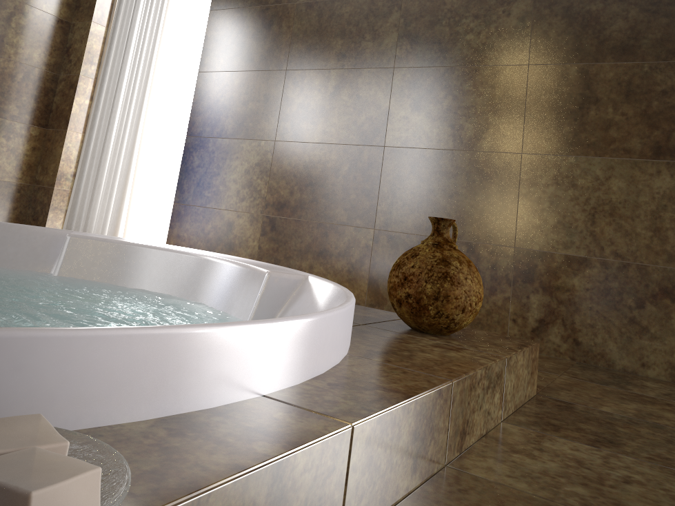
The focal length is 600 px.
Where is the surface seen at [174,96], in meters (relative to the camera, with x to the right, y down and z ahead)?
(-1.11, -1.05, 3.95)

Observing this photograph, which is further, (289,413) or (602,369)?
(602,369)

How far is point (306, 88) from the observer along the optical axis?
9.07 ft

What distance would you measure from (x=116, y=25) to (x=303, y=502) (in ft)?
11.3

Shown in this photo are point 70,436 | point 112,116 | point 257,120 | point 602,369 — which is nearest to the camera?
point 70,436

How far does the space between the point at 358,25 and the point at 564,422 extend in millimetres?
1927

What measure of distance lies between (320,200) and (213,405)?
204 centimetres

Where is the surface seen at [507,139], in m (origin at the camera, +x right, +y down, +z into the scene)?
(0.67, -0.44, 2.29)

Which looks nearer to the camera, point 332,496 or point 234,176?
point 332,496

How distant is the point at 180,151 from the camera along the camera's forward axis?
401 cm

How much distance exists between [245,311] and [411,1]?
165cm

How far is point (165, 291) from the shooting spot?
1.87 metres

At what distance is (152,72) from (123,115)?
0.29 meters

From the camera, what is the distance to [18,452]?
0.42 meters

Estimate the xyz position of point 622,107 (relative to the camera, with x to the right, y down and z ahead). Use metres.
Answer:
(1.03, -0.51, 2.09)

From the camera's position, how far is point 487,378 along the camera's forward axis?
3.87 ft

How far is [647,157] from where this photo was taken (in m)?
2.05

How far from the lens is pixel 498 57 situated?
2.31m

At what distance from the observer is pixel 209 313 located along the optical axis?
64.5 inches

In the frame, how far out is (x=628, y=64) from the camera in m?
2.07

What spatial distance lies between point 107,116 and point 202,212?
92cm

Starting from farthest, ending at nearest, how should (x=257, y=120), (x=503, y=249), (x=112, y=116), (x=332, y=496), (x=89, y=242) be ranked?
(x=112, y=116)
(x=257, y=120)
(x=503, y=249)
(x=89, y=242)
(x=332, y=496)
